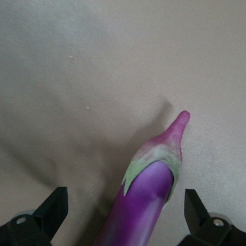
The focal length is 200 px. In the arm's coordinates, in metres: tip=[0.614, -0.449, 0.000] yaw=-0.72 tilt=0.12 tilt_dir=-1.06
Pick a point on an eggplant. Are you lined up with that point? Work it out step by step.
Eggplant: at (144, 198)
Spot straight below the gripper: (126, 200)
Offset right in the image ≈ 0.011 m
Offset up in the image ≈ 0.019 m
Image right, in the arm's axes = (cos(yaw), sin(yaw)) = (cos(-0.72), sin(-0.72)) = (0.752, -0.659)
Image up, in the arm's axes = (-sin(yaw), cos(yaw)) = (0.659, 0.752)
Move = offset right * image right + offset up * image up = 0.011 * (0.752, -0.659) + 0.019 * (0.659, 0.752) = (0.021, 0.007) m
New position = tip + move = (0.614, -0.449) + (0.021, 0.007) = (0.635, -0.442) m
Length of the move = sqrt(0.021^2 + 0.007^2) = 0.022 m
Lined up (within 0.02 m)? 0.022 >= 0.02, so no
